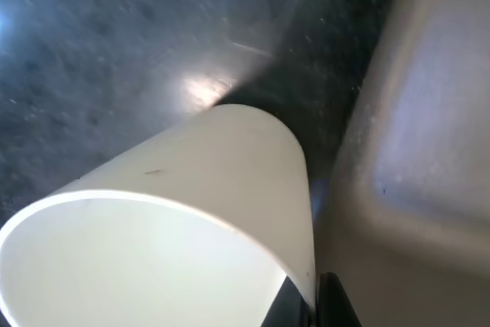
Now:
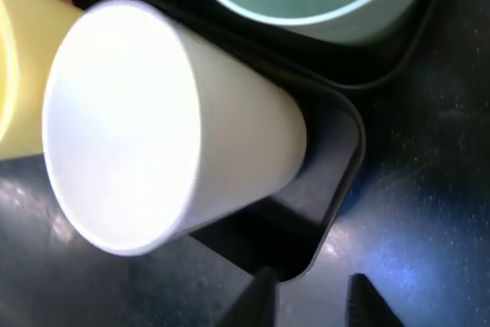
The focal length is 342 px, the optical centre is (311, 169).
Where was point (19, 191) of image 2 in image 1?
out of view
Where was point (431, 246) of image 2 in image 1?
out of view
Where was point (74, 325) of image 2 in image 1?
out of view
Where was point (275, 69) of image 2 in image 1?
out of view
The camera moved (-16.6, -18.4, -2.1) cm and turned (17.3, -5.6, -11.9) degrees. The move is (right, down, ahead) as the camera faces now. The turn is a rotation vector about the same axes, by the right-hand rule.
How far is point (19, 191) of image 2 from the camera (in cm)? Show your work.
Same point in image 1: out of view, so can't triangulate
Depth ≈ 25.4 cm
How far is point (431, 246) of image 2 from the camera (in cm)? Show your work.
Same point in image 1: out of view, so can't triangulate
Depth ≈ 17.6 cm
